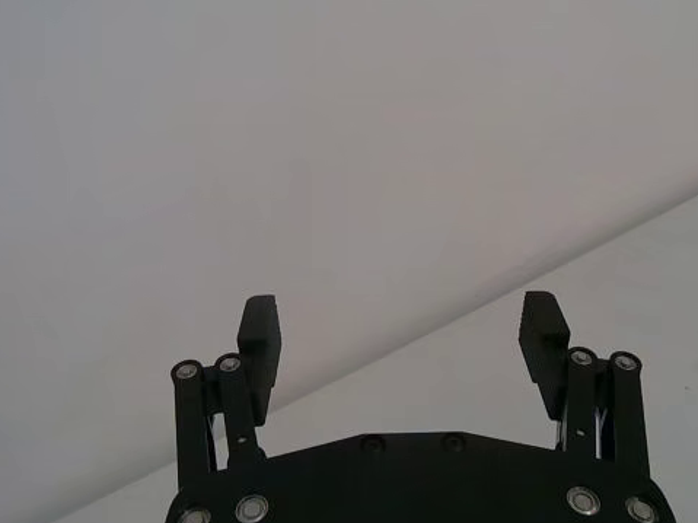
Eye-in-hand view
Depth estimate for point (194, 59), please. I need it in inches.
The camera is 11.6 in from point (194, 59).
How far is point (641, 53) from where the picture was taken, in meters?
Roughly 0.440 m from the viewpoint.
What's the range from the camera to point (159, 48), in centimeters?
28.7 cm.
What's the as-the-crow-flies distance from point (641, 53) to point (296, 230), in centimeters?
Best guess: 31.6 cm.
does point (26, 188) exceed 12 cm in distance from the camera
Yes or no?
Yes.
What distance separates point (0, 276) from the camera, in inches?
The camera is 12.1 in from point (0, 276).
